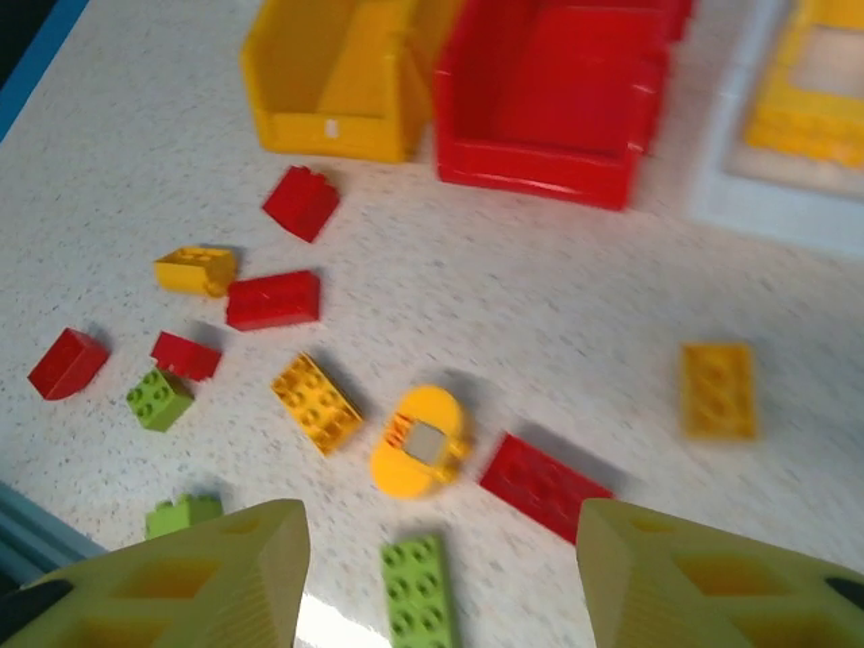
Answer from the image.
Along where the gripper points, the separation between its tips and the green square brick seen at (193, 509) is 165mm.
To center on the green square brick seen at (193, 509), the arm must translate left.
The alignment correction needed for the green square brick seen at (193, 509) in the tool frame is 146mm left and 164mm down.
